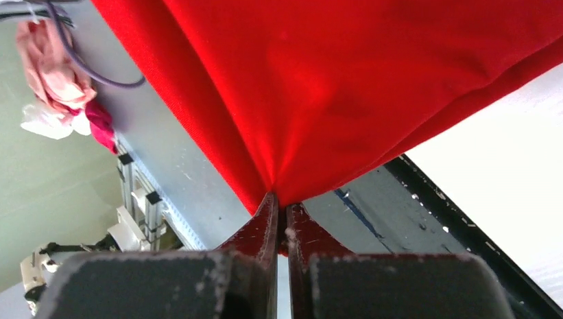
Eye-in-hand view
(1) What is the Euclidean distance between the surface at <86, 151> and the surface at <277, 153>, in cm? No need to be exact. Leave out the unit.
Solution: 216
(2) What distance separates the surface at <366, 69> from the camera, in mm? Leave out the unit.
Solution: 143
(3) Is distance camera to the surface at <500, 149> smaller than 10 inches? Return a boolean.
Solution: true
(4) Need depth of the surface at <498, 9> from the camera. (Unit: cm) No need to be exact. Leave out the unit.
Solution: 14
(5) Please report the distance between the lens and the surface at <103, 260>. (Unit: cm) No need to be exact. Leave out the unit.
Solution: 3
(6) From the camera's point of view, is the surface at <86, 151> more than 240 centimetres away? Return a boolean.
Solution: false
